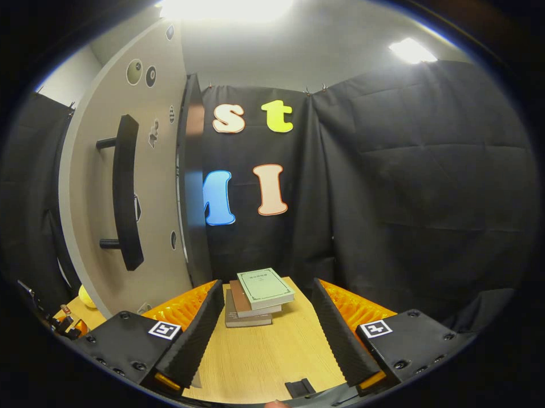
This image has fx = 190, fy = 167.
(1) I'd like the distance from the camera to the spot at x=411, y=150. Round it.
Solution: about 55 centimeters
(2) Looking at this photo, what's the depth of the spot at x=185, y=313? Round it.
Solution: about 9 centimeters
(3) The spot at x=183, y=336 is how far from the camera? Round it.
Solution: about 6 centimeters
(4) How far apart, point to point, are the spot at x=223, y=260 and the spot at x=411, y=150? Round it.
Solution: about 103 centimeters
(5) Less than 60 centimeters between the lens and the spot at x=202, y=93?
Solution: no
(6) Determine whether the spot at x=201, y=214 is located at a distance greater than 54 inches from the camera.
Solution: no
